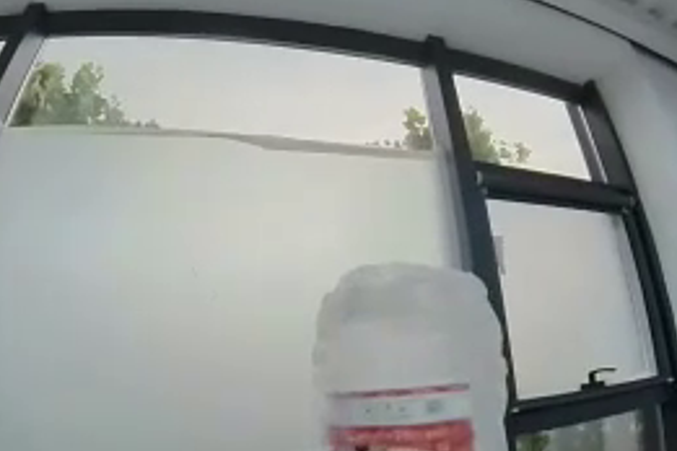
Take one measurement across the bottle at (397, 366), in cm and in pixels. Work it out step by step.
Physical span ≈ 26.1 cm
Edges: (315, 366), (504, 366)
Span in pixels = 504 − 315 = 189 px
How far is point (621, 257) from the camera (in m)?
1.422
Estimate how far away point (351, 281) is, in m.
0.539
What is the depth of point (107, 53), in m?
1.257
